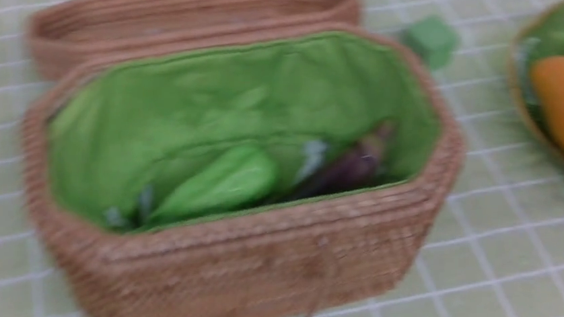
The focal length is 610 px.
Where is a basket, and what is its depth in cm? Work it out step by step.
Pixel: (235, 272)
Edges: (32, 221), (459, 131)
Apparent span = sqrt((459 - 32)**2 + (221 - 131)**2) = 436 px
True span ~ 25.0 cm
Depth = focal length * true span / apparent span = 610 * 25.0 / 436 = 35.0 cm
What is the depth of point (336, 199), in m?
0.34
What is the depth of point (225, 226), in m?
0.33
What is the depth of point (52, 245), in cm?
32.0
